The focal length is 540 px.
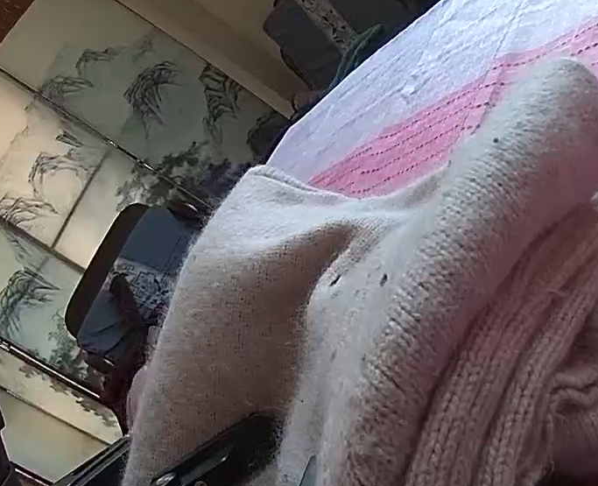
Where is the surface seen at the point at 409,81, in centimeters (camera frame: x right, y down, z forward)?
(9.7, -15.3, 48.6)

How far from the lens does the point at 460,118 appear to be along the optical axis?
1.080 ft

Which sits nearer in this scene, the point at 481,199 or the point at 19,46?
the point at 481,199

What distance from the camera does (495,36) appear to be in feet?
1.213

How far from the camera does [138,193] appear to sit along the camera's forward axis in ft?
7.036

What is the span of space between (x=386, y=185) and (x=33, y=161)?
80.35 inches

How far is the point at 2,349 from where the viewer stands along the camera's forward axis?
6.260ft

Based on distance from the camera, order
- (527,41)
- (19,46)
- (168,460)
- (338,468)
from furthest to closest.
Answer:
1. (19,46)
2. (527,41)
3. (168,460)
4. (338,468)

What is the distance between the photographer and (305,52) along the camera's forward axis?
1853 millimetres

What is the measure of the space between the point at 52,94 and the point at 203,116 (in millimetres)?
658

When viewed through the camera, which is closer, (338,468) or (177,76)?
(338,468)

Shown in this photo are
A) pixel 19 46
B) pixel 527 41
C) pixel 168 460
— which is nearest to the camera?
pixel 168 460

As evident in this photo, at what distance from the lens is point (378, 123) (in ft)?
1.594

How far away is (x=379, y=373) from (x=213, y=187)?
2175 millimetres

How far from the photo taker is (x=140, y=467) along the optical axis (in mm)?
172

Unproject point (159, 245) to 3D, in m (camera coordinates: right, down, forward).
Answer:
(-0.465, -0.002, 1.764)

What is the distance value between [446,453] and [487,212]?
1.61 inches

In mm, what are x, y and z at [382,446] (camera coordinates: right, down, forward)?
(13, 32, 81)

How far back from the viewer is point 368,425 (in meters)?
0.082

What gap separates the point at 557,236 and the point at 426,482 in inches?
2.01

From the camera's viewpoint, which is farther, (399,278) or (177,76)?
(177,76)

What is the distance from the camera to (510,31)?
350mm

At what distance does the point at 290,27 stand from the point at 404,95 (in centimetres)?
150.2
